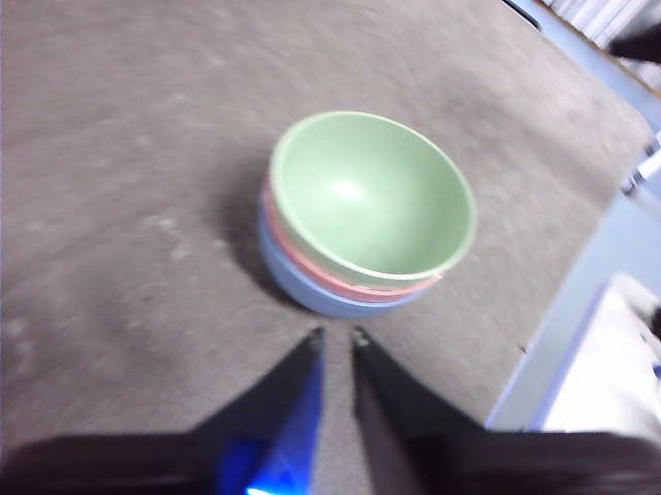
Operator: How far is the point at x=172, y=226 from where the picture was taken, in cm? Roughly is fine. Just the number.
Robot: 39
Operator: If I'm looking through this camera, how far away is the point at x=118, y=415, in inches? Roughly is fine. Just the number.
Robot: 12
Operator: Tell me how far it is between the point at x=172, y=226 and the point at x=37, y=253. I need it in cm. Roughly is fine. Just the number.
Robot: 10
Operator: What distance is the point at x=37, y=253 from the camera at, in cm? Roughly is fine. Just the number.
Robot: 34
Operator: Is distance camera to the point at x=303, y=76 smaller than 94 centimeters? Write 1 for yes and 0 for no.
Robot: 1
